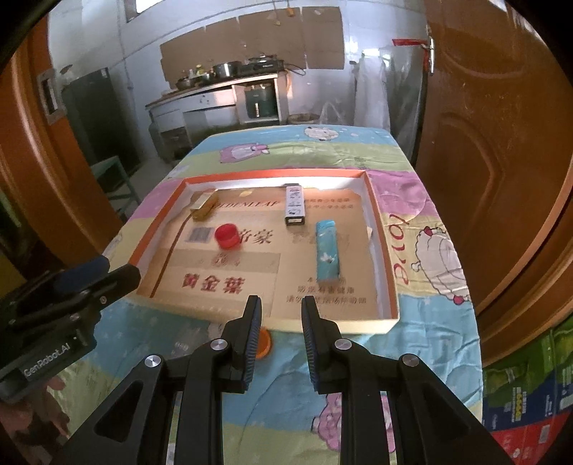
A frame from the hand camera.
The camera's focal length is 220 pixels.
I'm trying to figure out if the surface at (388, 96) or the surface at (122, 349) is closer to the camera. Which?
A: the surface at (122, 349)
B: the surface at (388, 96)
A
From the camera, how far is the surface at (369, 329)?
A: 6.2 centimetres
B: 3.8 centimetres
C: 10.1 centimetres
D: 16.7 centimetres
D
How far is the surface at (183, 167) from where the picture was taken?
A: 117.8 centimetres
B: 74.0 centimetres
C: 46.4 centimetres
C
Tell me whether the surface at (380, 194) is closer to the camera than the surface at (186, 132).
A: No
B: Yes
B
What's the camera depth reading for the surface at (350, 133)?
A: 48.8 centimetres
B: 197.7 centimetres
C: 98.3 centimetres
A
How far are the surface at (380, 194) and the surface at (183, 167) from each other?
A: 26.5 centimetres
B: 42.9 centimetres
B
